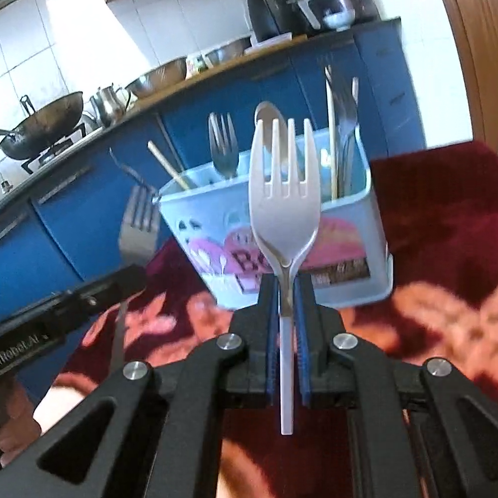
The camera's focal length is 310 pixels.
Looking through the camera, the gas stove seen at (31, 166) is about 28 inches away.
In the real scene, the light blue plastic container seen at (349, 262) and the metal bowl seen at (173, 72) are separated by 32 inches, point to point.
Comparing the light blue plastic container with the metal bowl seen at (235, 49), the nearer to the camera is the light blue plastic container.
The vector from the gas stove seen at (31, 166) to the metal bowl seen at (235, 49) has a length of 34 inches.
